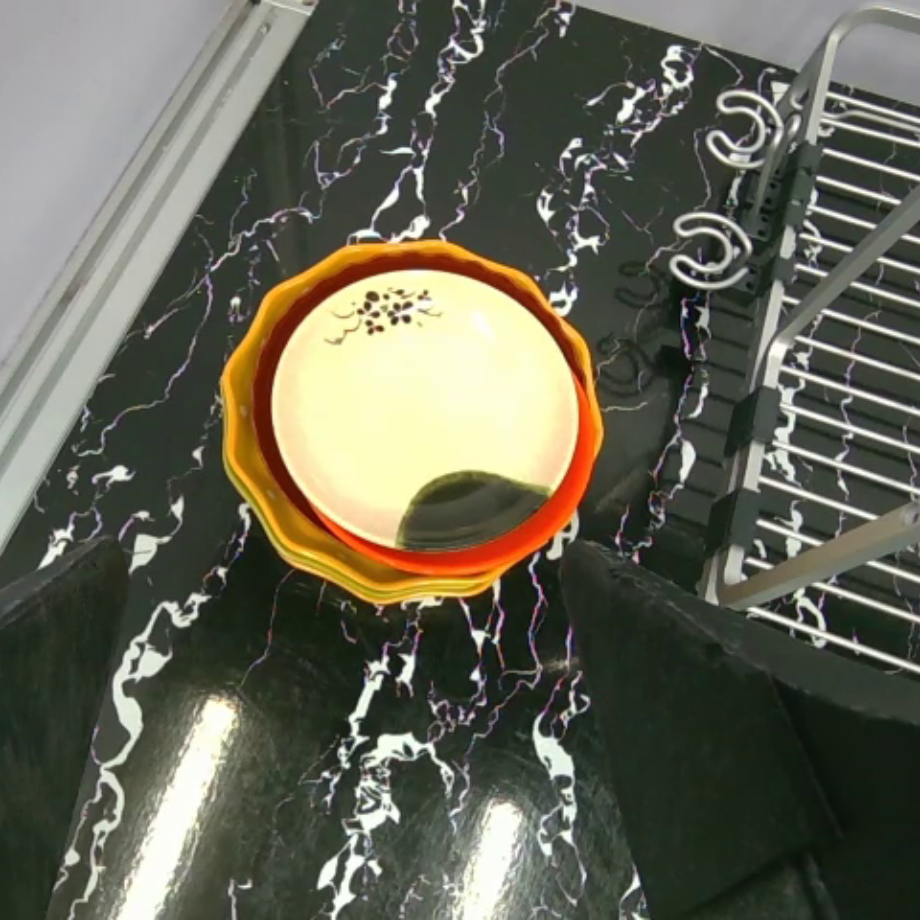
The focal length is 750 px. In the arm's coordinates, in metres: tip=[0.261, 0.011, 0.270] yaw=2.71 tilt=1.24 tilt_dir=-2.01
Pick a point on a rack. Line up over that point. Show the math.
Rack: at (840, 430)
Going straight down, the gripper lands at: (341, 687)
Gap right in the picture ~ 0.301 m
Gap up in the picture ~ 0.153 m
Picture right, in the arm's axes = (cos(yaw), sin(yaw)) = (cos(2.71), sin(2.71)) = (-0.908, 0.418)
Picture up, in the arm's axes = (-sin(yaw), cos(yaw)) = (-0.418, -0.908)
Move = gap right * picture right + gap up * picture up = 0.301 * (-0.908, 0.418) + 0.153 * (-0.418, -0.908) = (-0.337, -0.013) m
Target = tip + move = (0.261, 0.011) + (-0.337, -0.013) = (-0.076, -0.002) m
Distance to move = sqrt((-0.337)**2 + (-0.013)**2) = 0.337 m
Lined up before the move (within 0.02 m)? 0.337 >= 0.02, so no
